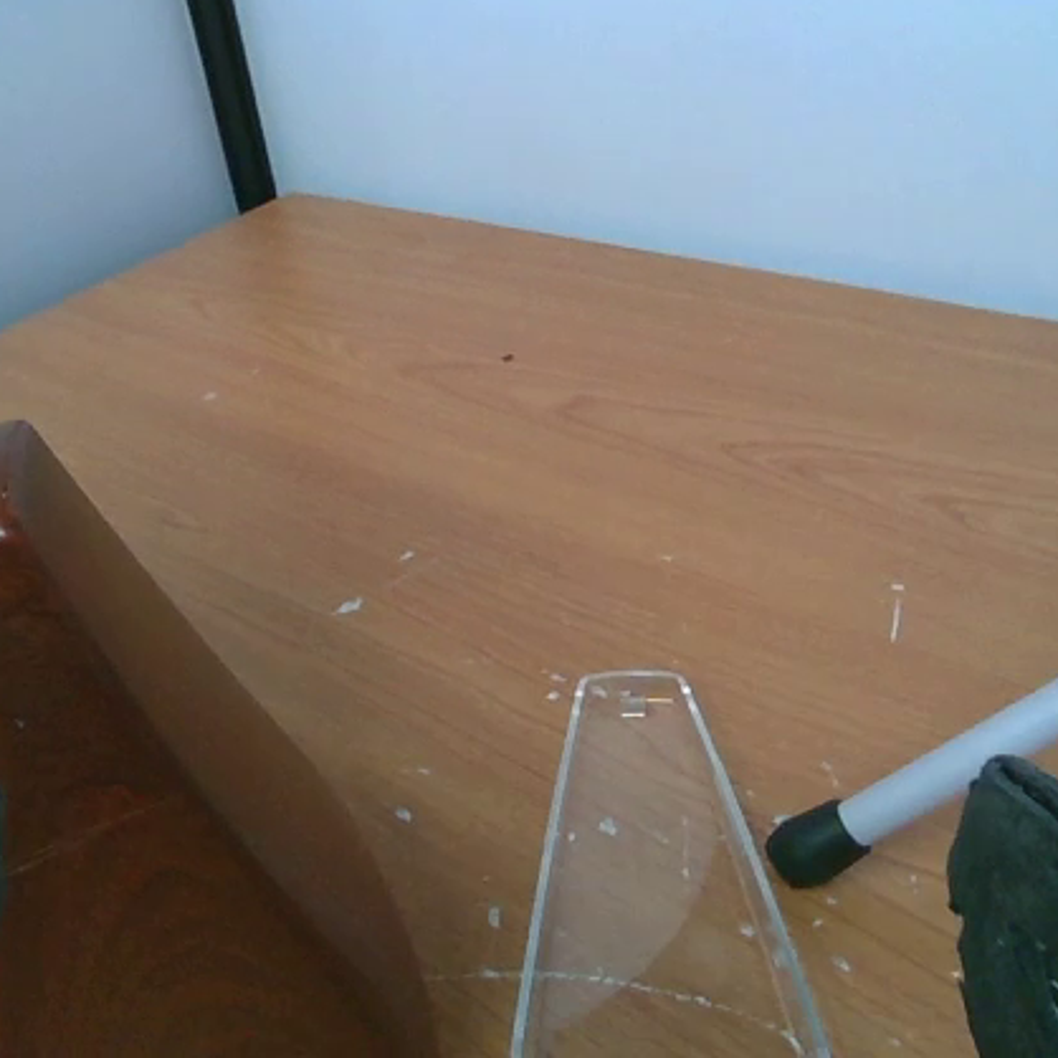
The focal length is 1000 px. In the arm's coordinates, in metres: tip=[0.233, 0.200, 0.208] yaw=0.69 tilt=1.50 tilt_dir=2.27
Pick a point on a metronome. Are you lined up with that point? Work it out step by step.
Metronome: at (127, 780)
Where the gripper would land, going straight down: below the image
Offset right in the image ~ -0.066 m
Offset up in the image ~ 0.048 m
Image right, in the arm's axes = (cos(yaw), sin(yaw)) = (cos(0.69), sin(0.69)) = (0.771, 0.637)
Image up, in the arm's axes = (-sin(yaw), cos(yaw)) = (-0.637, 0.771)
Move = offset right * image right + offset up * image up = -0.066 * (0.771, 0.637) + 0.048 * (-0.637, 0.771) = (-0.081, -0.005) m
New position = tip + move = (0.233, 0.200) + (-0.081, -0.005) = (0.152, 0.195) m
Length of the move = sqrt((-0.081)**2 + (-0.005)**2) = 0.081 m
Lined up (within 0.02 m)? 0.081 >= 0.02, so no
